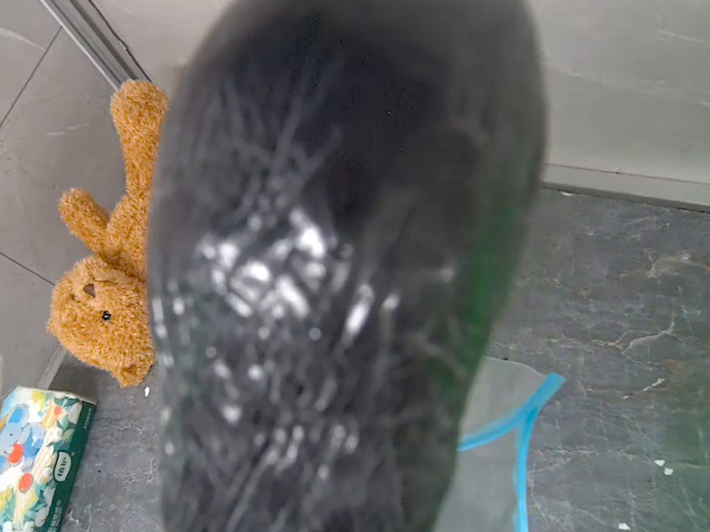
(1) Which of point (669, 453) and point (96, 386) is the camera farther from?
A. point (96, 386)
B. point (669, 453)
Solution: A
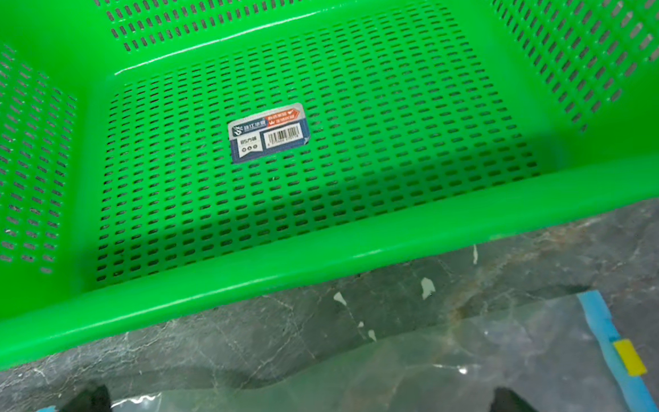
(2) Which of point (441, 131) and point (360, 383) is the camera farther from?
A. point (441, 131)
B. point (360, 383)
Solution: A
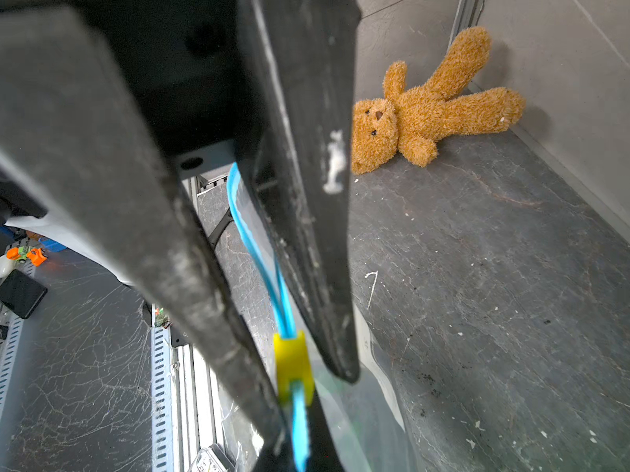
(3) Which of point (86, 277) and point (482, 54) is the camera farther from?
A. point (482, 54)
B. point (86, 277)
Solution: B
